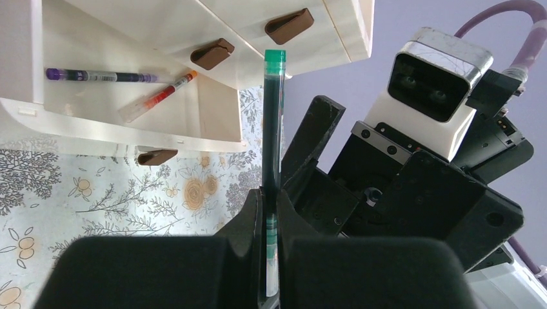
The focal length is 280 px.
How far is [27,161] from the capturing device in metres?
0.218

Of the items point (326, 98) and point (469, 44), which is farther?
point (326, 98)

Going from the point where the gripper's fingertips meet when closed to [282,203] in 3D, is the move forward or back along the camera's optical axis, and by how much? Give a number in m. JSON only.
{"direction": "back", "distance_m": 0.033}

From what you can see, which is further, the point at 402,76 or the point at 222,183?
the point at 222,183

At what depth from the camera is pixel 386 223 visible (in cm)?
16.8

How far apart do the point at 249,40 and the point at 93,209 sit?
0.707ft

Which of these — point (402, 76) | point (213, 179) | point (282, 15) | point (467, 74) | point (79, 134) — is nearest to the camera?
point (467, 74)

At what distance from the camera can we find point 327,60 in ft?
1.019

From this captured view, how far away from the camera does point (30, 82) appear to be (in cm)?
16.3

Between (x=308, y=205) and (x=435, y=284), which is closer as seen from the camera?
(x=435, y=284)

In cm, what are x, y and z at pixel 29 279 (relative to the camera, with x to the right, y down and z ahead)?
(-18.9, 9.4, 21.1)

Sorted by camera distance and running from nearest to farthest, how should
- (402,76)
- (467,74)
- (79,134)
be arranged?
(467,74) < (402,76) < (79,134)

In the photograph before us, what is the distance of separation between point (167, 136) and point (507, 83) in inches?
9.76

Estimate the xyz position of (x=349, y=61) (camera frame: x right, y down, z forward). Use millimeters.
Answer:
(86, -110, 317)

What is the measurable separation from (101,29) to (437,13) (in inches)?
26.99

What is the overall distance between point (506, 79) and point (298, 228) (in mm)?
134

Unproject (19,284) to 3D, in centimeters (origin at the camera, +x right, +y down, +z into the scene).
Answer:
(-19.1, 9.5, 20.6)

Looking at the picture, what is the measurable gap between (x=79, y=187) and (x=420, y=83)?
0.288 m

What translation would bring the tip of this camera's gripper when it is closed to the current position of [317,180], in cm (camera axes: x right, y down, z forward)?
(3.2, -0.2, 4.6)

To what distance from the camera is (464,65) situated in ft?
0.455

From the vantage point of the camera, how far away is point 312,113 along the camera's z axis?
18.3cm

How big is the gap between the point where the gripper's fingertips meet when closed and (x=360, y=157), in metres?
0.075

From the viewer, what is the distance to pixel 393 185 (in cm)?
16.3

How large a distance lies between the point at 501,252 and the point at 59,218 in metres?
0.384

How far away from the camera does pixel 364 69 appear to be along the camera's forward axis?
2.322ft

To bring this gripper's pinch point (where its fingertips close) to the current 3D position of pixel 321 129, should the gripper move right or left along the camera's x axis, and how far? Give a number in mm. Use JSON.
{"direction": "right", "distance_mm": 33}

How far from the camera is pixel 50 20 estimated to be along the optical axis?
23.8 centimetres
